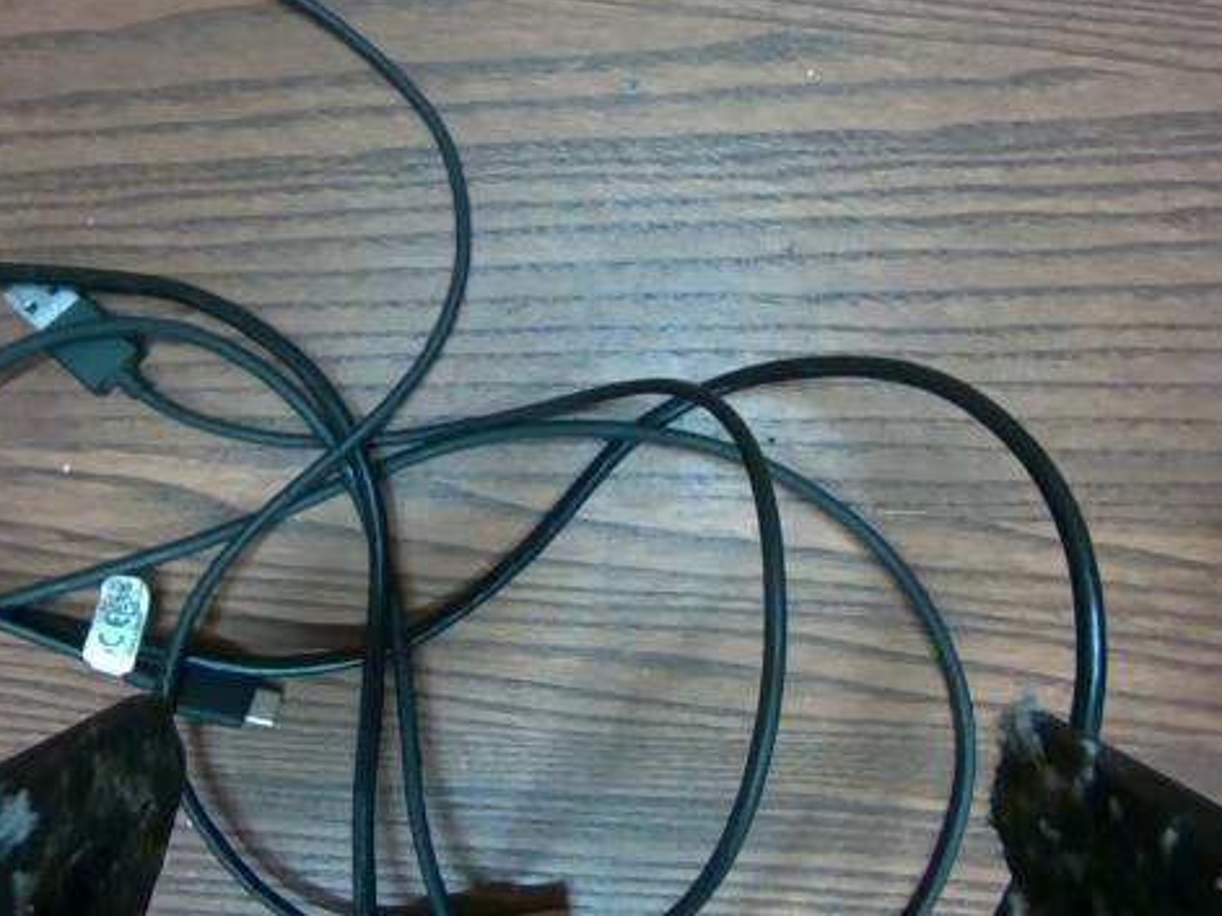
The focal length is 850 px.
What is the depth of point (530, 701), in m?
0.203
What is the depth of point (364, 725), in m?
0.197
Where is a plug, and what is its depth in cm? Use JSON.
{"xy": [102, 361], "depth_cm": 19.3}
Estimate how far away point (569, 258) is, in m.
0.207
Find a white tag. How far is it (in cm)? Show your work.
Location: (123, 592)
Endpoints: (105, 670), (129, 577)
Size in pixels = sqrt((129 - 105)**2 + (670 - 577)**2) = 96 px
Physical size ~ 2.1 cm
Distance from the camera = focal length * physical size / size in pixels = 850 * 2.1 / 96 = 18.6 cm
